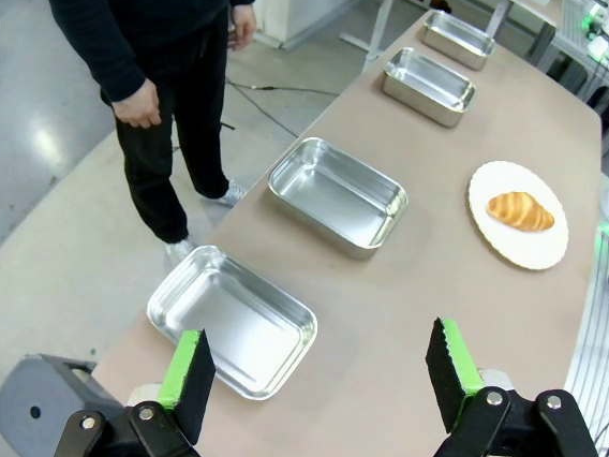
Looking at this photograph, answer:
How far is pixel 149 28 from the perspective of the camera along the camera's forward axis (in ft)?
2.086

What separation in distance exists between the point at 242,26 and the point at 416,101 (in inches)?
19.39

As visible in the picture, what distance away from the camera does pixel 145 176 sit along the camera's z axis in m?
1.080

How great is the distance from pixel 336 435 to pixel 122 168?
1.595 meters

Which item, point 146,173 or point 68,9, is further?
point 146,173

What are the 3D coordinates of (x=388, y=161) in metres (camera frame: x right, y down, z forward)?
(0.146, -0.116, 0.658)

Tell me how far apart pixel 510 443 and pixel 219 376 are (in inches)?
14.96

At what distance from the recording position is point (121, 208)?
5.111ft

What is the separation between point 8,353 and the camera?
118.1cm

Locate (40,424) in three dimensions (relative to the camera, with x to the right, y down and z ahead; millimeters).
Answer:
(-654, 489, 720)

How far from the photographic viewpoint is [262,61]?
82.07 inches

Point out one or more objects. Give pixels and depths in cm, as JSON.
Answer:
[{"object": "bread", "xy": [520, 210], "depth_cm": 59.5}]

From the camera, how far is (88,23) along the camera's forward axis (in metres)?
0.501

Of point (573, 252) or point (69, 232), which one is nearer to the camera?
point (573, 252)

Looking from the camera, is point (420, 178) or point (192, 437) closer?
point (192, 437)

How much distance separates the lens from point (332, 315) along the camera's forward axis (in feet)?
1.677

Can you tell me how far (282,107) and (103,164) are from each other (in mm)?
929

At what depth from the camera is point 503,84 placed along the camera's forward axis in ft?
2.762
